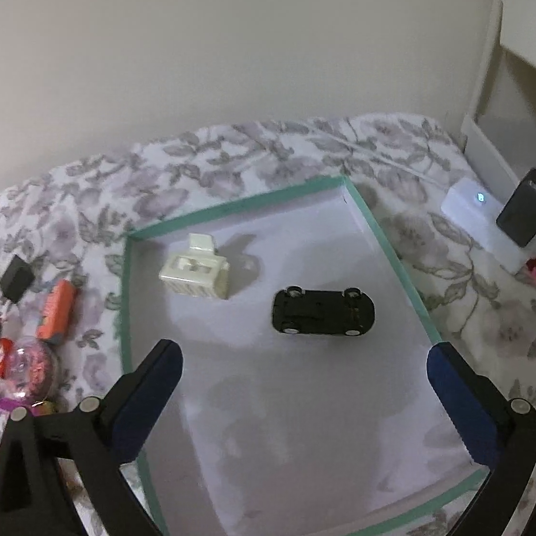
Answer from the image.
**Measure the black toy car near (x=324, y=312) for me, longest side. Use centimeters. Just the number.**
7.7

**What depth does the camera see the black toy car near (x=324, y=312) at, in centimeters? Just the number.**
21.5

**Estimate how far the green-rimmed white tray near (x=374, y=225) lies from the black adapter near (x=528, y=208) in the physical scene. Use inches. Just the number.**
6.0

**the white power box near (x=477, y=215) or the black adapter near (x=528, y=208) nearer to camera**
black adapter

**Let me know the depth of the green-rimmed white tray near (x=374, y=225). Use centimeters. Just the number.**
26.4

